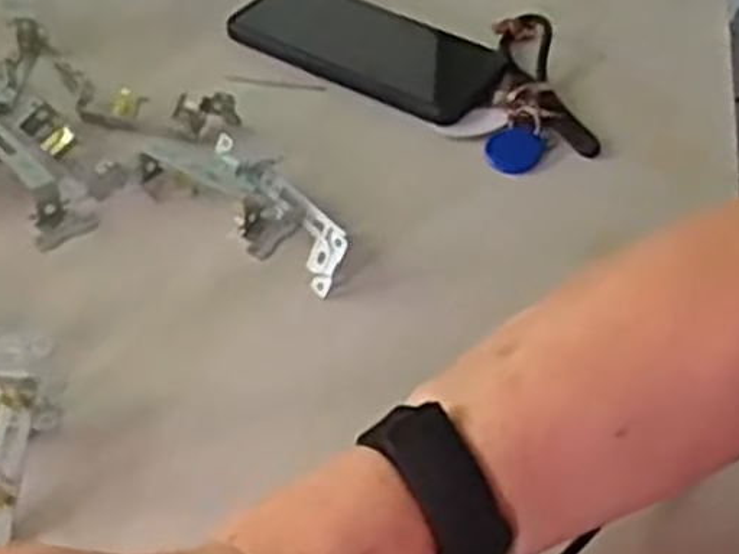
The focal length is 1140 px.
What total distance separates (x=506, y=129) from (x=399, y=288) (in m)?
0.139

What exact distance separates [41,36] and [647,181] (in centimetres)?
37.2

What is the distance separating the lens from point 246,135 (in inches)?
25.75

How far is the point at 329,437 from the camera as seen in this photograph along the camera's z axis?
1.676ft

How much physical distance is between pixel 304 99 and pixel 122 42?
122 mm

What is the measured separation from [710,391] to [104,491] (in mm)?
248

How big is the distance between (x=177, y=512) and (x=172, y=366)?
0.247 ft

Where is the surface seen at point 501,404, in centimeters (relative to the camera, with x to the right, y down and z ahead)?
(4.3, 4.2, 37.3)

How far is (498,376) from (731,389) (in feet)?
0.258

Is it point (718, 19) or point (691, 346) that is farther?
point (718, 19)

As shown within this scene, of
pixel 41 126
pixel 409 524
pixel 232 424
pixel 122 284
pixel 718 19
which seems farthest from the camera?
pixel 718 19

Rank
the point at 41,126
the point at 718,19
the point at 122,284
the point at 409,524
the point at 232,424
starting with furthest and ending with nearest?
the point at 718,19 > the point at 41,126 > the point at 122,284 > the point at 232,424 > the point at 409,524

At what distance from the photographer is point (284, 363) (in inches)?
21.09

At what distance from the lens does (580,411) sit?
1.203 ft

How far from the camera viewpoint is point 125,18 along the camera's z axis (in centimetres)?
70.3

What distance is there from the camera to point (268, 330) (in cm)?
54.5

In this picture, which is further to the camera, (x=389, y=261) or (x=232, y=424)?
(x=389, y=261)

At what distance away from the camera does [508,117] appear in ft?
2.176

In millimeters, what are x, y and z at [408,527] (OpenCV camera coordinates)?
(12, 77, 353)

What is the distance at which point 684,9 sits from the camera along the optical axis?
31.14 inches

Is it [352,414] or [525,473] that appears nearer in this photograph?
[525,473]

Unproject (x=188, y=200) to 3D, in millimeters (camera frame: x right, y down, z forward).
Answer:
(-96, -41, 608)

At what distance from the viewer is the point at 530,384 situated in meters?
0.373
